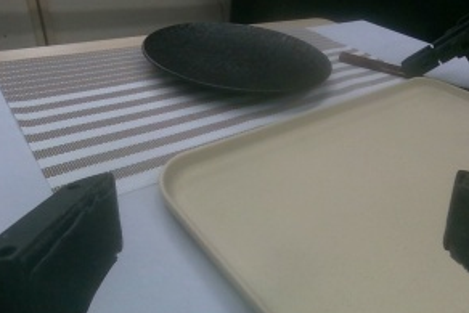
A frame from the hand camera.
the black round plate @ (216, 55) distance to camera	41.5 cm
